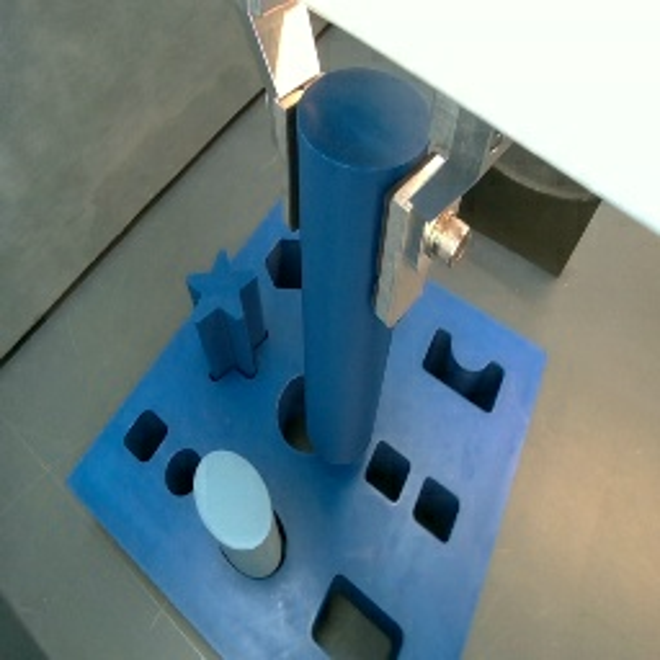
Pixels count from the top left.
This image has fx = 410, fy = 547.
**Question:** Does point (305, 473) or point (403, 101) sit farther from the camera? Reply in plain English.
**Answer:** Of the two, point (305, 473) and point (403, 101), the farther is point (305, 473).

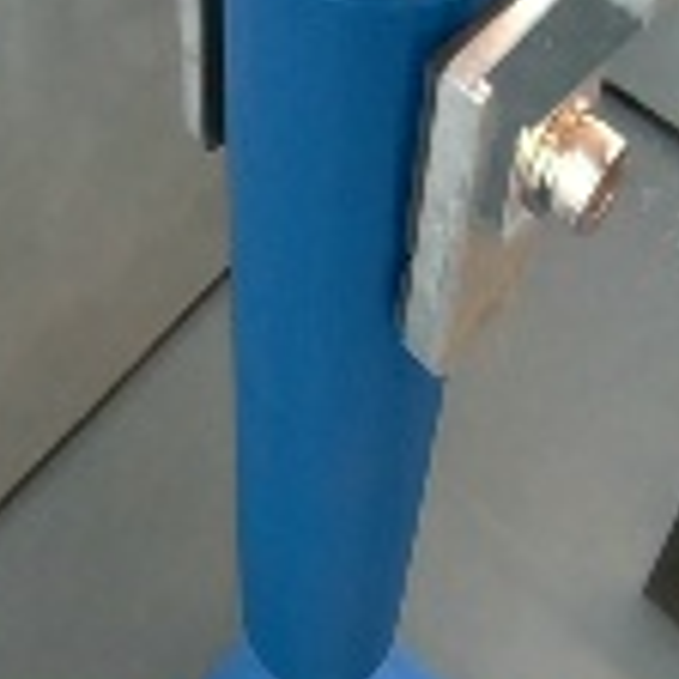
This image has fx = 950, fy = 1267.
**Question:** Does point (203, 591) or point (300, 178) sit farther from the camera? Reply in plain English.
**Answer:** Of the two, point (203, 591) and point (300, 178), the farther is point (203, 591).

